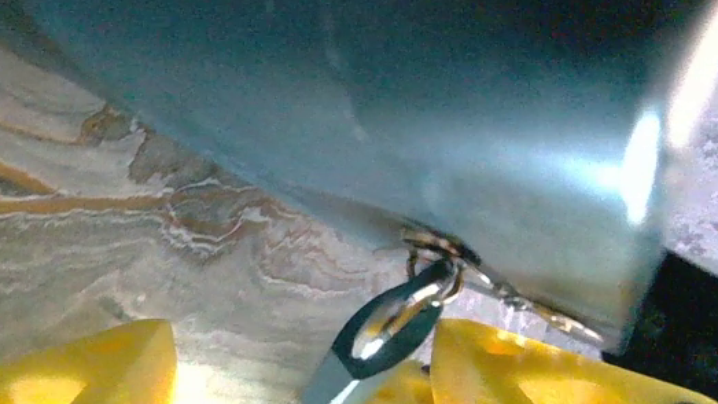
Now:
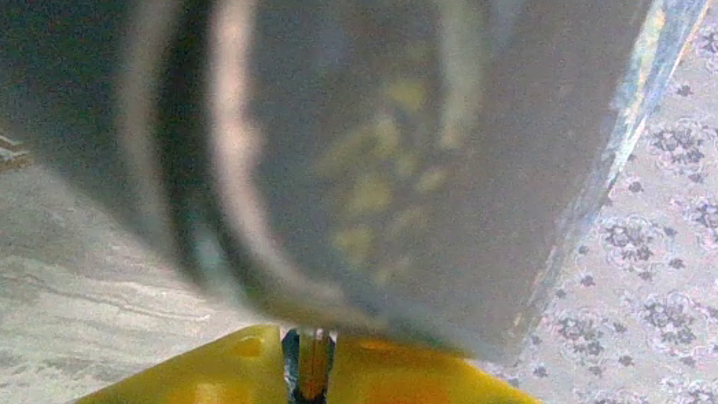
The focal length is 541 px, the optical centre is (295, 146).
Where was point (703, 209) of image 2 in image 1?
out of view
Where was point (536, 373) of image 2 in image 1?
hidden
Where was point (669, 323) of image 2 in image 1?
out of view
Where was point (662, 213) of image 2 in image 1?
[707, 208]
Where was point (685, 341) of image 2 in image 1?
out of view
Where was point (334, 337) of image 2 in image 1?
on the gripper
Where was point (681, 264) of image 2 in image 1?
out of view
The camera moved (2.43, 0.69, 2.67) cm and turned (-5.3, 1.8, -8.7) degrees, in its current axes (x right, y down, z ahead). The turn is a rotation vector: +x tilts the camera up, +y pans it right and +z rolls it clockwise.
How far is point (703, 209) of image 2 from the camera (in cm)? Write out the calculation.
In image 1: out of view, so can't triangulate
Estimated depth ≈ 55.5 cm
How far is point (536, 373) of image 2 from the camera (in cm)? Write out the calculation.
In image 1: hidden, so can't triangulate
Estimated depth ≈ 60.6 cm
